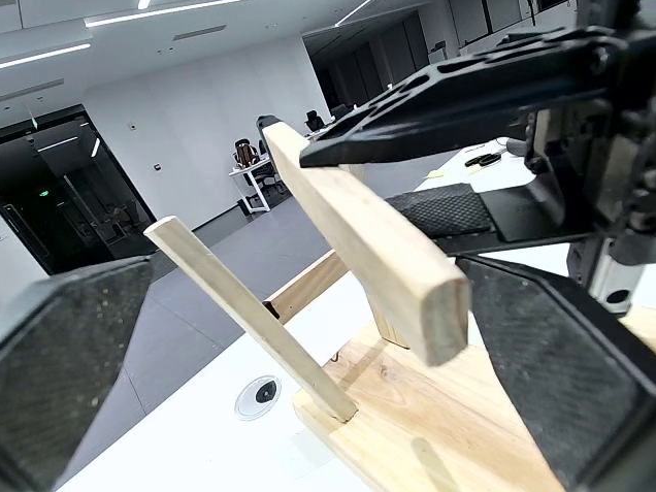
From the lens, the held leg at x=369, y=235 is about 8.0 centimeters away.
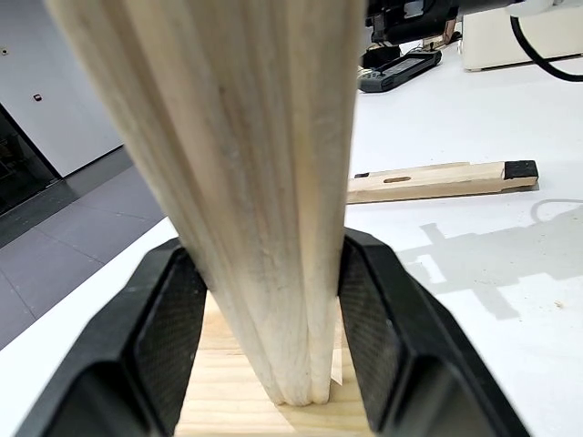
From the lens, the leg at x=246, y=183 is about 5.8 centimeters away.
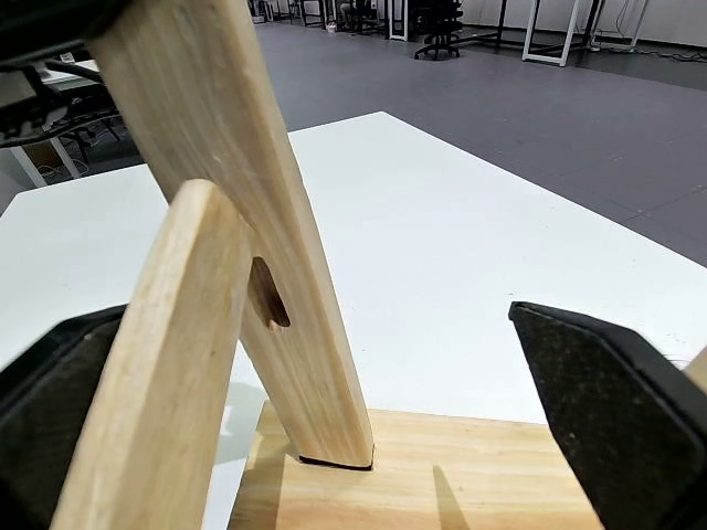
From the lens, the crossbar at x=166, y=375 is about 5.6 centimeters away.
